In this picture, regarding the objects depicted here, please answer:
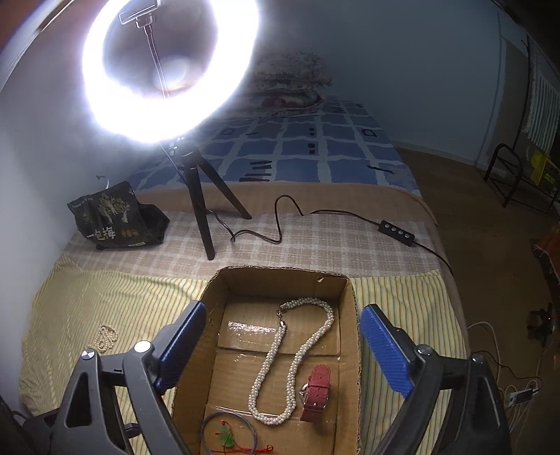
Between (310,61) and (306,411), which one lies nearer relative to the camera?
(306,411)

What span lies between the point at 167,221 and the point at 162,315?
21.9 centimetres

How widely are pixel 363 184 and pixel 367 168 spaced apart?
0.117 m

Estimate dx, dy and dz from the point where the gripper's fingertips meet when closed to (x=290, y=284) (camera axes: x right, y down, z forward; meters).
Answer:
(0.011, 0.015, 0.138)

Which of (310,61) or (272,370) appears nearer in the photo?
(272,370)

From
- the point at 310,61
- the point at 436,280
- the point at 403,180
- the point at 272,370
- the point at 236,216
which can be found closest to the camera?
the point at 272,370

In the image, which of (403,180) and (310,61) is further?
(310,61)

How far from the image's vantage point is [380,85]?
1.043 metres

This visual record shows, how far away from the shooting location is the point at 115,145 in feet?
1.908

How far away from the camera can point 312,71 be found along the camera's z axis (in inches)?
27.45

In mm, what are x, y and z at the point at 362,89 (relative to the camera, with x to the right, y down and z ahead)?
(544, -1029, 1093)

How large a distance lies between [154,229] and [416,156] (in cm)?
164.6

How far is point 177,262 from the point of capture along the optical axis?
0.356m

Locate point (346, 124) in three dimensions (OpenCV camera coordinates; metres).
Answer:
(0.286, -0.520, 0.811)

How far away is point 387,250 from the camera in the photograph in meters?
0.338

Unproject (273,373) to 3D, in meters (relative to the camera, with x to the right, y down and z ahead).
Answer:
(-0.009, 0.157, 0.226)

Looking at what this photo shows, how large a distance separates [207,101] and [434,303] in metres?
0.415

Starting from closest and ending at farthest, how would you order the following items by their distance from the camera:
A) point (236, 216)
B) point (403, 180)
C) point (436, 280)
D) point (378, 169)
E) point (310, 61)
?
1. point (436, 280)
2. point (236, 216)
3. point (403, 180)
4. point (378, 169)
5. point (310, 61)

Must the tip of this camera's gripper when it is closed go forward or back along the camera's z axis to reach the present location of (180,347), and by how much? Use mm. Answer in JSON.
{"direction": "back", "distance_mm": 50}

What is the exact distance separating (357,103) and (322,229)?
1.202 meters

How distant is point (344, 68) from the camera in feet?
3.284

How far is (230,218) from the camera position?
0.423 metres

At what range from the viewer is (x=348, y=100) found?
1169 mm

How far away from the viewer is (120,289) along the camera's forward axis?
0.317 m

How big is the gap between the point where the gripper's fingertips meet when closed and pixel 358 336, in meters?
0.115

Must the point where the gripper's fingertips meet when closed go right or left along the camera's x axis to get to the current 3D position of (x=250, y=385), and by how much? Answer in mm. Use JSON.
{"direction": "left", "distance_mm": 39}

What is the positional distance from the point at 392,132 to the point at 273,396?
168.9 centimetres
